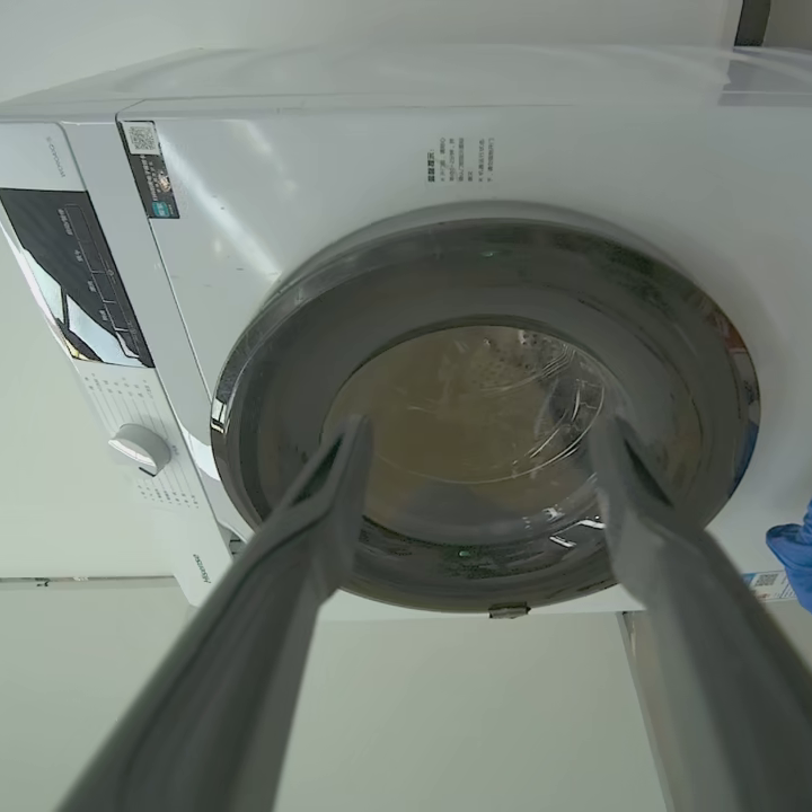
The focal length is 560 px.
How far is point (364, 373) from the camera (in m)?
0.49
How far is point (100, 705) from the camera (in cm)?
173.8
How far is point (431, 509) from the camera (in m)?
0.65
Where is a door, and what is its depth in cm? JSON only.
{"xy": [487, 407], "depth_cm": 57.4}
